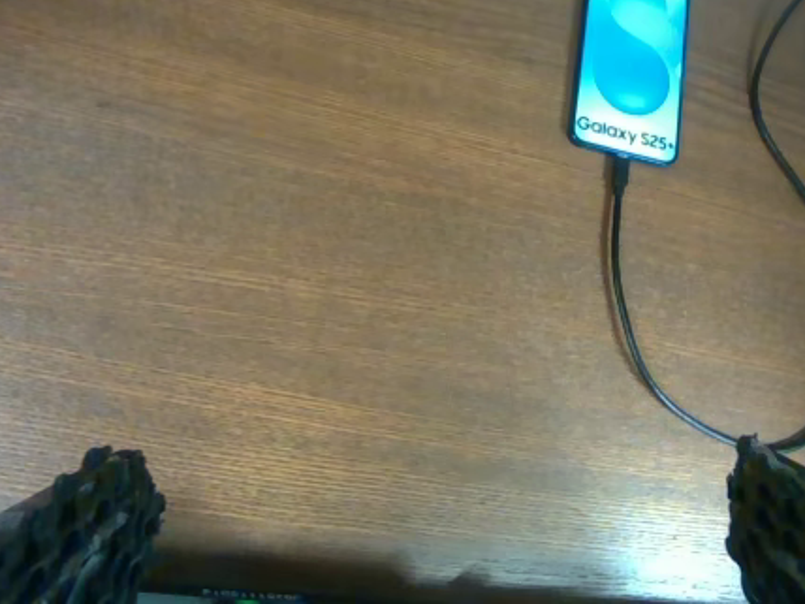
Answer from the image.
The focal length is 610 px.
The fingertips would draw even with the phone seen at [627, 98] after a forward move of 0.333 metres.
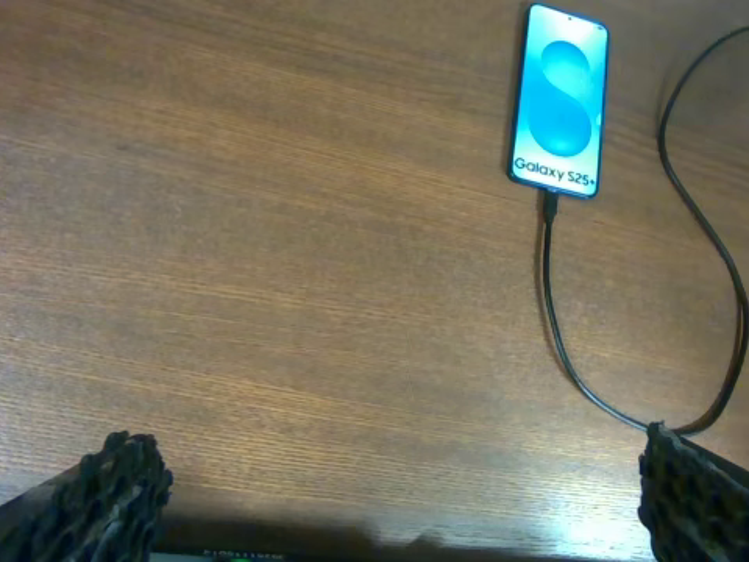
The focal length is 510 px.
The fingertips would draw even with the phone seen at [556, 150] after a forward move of 0.329 metres.
